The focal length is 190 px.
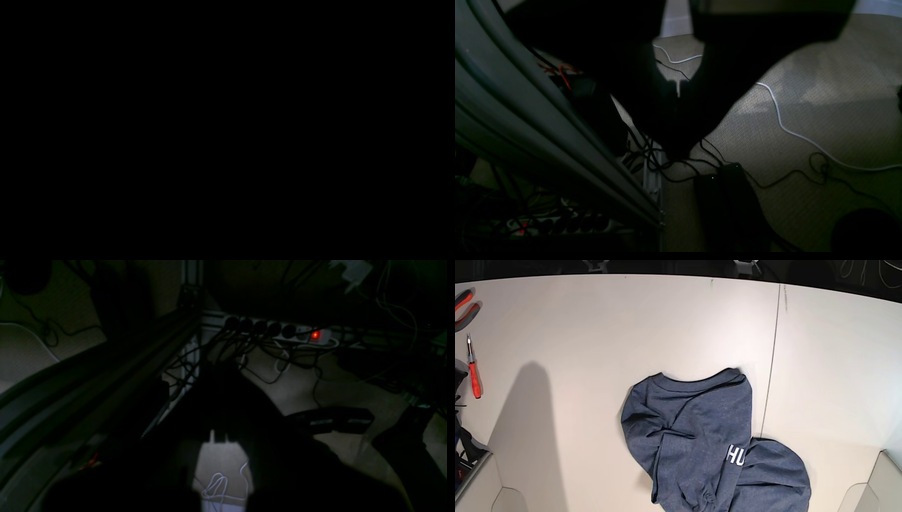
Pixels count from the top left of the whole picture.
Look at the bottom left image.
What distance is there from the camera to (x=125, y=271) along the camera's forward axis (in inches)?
22.33
